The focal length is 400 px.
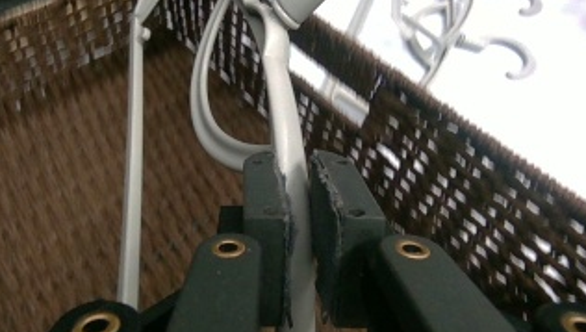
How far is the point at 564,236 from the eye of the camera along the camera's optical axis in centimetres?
19.3

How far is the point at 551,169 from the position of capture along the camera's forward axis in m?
0.356

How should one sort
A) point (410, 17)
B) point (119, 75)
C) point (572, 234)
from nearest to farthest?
point (572, 234) → point (119, 75) → point (410, 17)

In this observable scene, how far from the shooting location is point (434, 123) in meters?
0.211

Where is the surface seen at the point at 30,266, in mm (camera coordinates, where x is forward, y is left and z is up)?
(238, 164, -63)

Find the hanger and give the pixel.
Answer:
(288,114)

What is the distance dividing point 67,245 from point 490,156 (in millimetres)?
251

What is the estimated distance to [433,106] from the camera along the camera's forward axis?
8.18 inches

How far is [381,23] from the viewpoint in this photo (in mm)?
446

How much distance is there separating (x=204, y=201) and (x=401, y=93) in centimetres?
14.9

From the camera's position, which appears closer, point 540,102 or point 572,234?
point 572,234

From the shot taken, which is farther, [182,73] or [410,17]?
[410,17]

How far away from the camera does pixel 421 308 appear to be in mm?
58

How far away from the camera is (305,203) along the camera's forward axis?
9.5cm

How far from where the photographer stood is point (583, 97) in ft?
1.371

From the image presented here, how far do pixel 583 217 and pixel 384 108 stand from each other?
103mm

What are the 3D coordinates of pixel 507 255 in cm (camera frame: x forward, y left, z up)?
(22.0, -11.1, -4.6)
